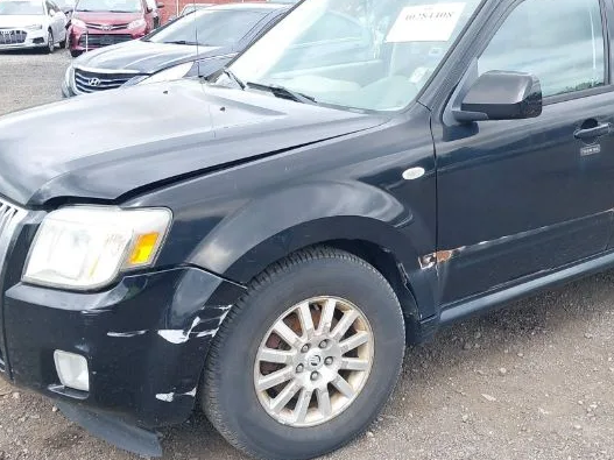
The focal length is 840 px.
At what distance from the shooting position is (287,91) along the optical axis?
3756 millimetres

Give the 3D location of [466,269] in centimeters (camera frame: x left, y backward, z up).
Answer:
(-68, -353, -17)

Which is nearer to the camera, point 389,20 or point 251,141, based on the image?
point 251,141

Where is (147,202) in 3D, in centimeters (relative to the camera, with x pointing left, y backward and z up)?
(51, -277, 9)

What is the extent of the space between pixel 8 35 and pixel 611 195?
2017cm

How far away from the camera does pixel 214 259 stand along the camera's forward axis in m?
2.82

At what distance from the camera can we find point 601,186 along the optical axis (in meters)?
3.88

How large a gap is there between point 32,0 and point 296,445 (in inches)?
869

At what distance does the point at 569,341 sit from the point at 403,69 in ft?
5.62

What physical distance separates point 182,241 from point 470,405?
5.23ft

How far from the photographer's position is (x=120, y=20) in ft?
61.2

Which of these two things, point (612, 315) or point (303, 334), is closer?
point (303, 334)

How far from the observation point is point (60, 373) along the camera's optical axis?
2916mm

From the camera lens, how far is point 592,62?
3.86 meters

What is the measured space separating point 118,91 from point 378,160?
1563 mm

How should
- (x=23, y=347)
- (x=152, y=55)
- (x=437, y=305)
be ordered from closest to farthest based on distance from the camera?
(x=23, y=347)
(x=437, y=305)
(x=152, y=55)

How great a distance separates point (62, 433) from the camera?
3.49 m

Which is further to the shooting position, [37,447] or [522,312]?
[522,312]

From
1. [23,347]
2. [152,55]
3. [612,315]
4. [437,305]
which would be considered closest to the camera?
[23,347]

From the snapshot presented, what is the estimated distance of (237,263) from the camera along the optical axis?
2850 mm

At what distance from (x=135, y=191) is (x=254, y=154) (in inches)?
17.7

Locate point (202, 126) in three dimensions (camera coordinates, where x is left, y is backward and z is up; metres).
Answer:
(0.40, -3.26, 0.40)

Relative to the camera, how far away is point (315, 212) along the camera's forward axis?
2976 millimetres
